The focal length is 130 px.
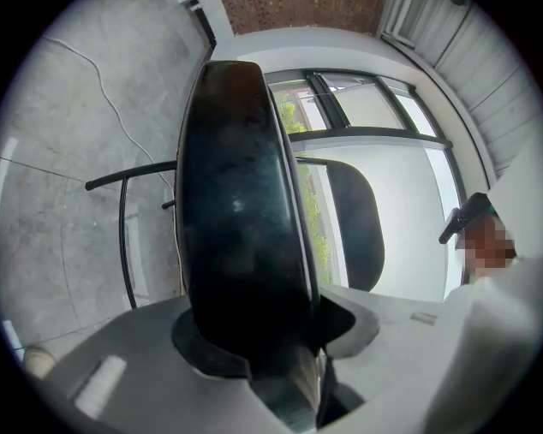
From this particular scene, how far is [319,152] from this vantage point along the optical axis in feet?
2.72

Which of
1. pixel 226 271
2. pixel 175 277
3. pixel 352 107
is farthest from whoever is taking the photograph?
pixel 352 107

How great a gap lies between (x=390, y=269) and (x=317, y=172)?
2.791ft

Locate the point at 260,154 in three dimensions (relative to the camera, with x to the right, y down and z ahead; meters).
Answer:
(-0.006, -0.036, 0.070)

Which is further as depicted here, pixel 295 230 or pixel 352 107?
pixel 352 107

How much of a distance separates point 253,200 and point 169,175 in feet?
2.25

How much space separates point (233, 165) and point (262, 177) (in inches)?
0.71

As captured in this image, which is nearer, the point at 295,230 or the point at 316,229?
the point at 295,230

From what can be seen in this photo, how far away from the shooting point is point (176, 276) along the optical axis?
46.2cm

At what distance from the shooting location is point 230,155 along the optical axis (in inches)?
2.71

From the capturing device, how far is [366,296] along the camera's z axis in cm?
6.8

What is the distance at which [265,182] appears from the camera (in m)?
0.07

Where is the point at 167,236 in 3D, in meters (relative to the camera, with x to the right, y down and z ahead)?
(-0.444, 0.083, 0.465)

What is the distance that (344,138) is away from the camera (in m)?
0.72

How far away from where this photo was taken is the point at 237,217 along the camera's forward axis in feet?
0.22

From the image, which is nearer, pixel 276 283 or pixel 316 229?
pixel 276 283

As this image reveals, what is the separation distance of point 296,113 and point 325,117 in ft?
1.04

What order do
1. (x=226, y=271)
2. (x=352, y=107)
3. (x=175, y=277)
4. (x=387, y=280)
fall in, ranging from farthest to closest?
(x=352, y=107) > (x=387, y=280) > (x=175, y=277) > (x=226, y=271)

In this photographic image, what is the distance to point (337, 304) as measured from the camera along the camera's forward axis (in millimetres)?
67

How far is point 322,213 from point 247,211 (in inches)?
30.96

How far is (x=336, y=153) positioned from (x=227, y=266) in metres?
1.01

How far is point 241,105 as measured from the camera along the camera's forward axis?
0.07 metres

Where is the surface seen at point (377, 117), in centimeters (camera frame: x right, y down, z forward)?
(98.0, -93.3, 81.7)
